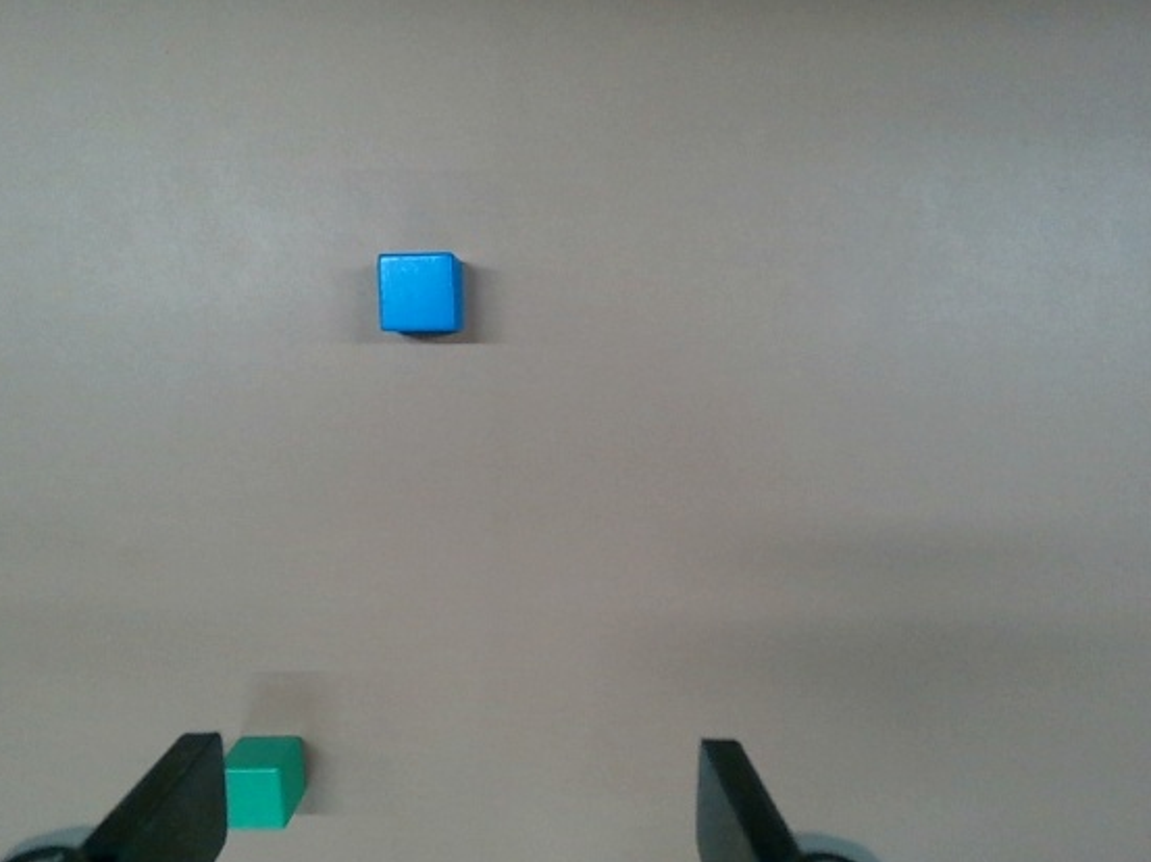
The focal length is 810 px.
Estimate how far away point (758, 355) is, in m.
0.568
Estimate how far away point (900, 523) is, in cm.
58.2
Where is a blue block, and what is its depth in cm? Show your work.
Pixel: (419, 284)
Edge pixels: (379, 292), (463, 292)
Span in the image = 463 - 379 = 84 px
True span: about 5.4 cm
Distance = focal length * true span / span in the image = 810 * 5.4 / 84 = 52.1 cm
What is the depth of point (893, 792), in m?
0.614
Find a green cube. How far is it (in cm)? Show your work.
Pixel: (265, 765)
Edge pixels: (265, 738), (265, 827)
Span in the image = 827 - 738 = 89 px
True span: about 6.4 cm
Distance = focal length * true span / span in the image = 810 * 6.4 / 89 = 58.2 cm
